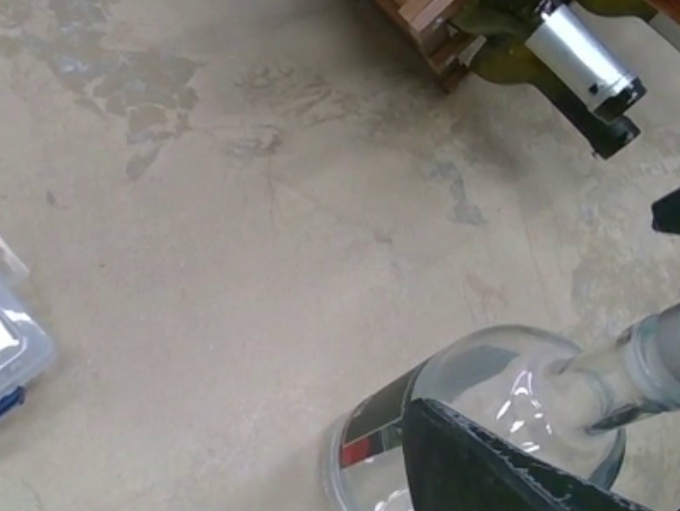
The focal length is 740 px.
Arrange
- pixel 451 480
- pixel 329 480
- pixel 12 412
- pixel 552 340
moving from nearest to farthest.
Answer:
pixel 451 480
pixel 552 340
pixel 12 412
pixel 329 480

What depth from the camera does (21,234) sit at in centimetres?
42.6

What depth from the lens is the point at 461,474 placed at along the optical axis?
116 millimetres

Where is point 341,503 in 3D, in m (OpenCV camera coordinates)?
(0.000, 0.141, 0.420)

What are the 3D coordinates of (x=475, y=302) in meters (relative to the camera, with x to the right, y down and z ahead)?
(0.092, 0.034, 0.542)

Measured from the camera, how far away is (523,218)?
1.959 ft

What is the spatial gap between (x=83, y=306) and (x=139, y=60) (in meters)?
0.195

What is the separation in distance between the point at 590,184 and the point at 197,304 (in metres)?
0.357

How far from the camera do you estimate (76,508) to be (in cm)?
37.0

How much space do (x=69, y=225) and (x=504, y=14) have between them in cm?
28.8

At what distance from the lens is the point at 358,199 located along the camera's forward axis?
0.542m

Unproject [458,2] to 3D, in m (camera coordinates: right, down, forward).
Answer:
(0.060, -0.134, 0.413)

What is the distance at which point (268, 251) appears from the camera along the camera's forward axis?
491mm

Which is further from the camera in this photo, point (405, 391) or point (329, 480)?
point (329, 480)

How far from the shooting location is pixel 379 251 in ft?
1.732

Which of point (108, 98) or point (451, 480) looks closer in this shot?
point (451, 480)

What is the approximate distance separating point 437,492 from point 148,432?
31.0 cm

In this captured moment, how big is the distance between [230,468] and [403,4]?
27.3 centimetres

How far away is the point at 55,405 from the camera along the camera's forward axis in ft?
1.277

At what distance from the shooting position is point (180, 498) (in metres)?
0.396

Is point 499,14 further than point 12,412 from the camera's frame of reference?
Yes

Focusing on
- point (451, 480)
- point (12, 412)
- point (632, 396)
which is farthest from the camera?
point (12, 412)

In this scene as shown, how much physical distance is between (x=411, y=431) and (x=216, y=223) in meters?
0.359
